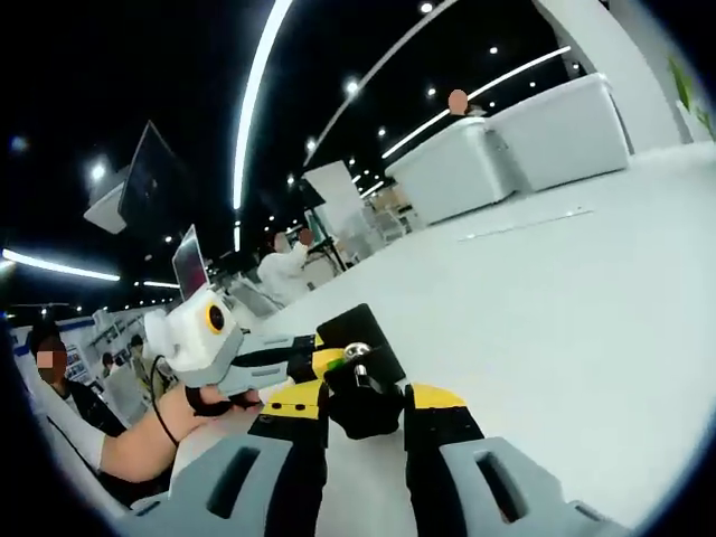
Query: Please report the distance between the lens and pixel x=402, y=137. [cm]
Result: Pixel x=402, y=137 sits about 461.0 centimetres away.
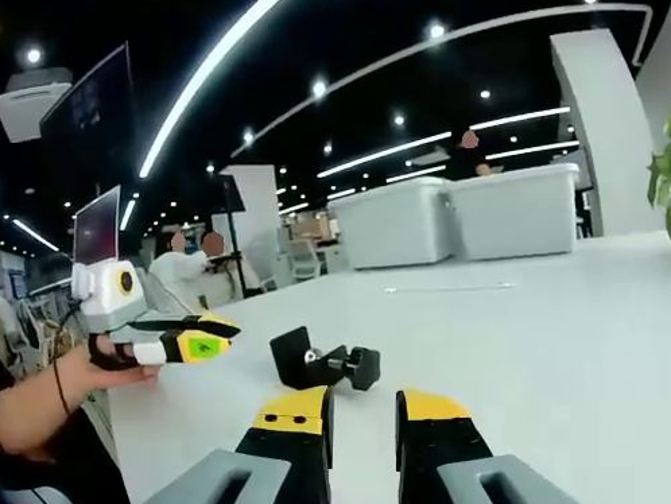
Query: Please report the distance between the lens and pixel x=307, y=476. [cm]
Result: Pixel x=307, y=476 sits about 5.6 centimetres away.
